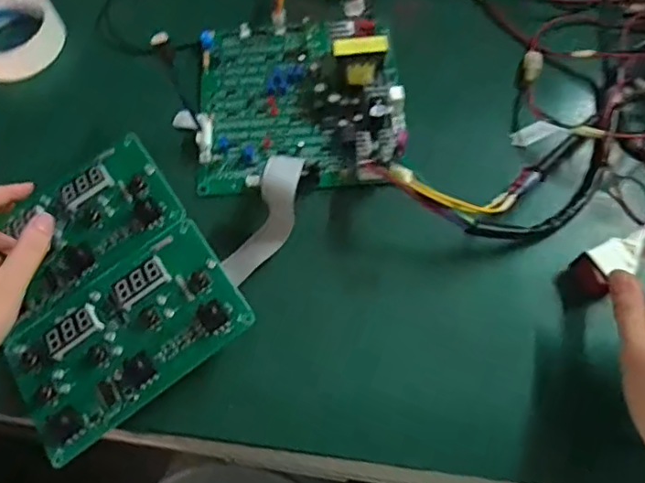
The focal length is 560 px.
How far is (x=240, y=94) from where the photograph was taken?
0.503 meters

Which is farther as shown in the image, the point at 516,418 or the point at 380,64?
the point at 380,64

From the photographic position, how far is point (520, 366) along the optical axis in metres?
0.417

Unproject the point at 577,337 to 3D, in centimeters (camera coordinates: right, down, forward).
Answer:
(18.3, 6.8, 41.9)

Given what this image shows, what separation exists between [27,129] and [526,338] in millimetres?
476

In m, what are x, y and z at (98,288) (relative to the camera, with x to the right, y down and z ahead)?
(-0.167, 0.035, 0.413)

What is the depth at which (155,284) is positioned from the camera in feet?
1.323

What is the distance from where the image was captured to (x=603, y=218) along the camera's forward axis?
449 mm

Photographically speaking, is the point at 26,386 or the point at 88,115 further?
the point at 88,115

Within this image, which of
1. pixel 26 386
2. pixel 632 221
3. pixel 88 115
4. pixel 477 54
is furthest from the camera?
pixel 477 54

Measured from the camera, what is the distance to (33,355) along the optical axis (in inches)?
15.72

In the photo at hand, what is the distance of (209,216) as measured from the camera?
0.460 metres

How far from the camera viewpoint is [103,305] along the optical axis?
40.9 centimetres

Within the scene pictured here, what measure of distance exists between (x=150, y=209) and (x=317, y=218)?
0.133 meters

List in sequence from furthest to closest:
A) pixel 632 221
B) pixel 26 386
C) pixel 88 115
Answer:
pixel 88 115 > pixel 632 221 > pixel 26 386

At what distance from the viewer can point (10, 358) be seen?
0.401 metres

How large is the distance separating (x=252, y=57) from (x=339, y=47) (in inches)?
4.13

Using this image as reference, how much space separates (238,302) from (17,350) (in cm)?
16.6

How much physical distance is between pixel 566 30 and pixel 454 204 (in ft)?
0.877

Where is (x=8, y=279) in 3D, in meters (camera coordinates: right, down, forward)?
(-0.196, 0.024, 0.343)

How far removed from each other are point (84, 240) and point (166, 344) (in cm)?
11.0

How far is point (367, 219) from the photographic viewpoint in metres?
0.461
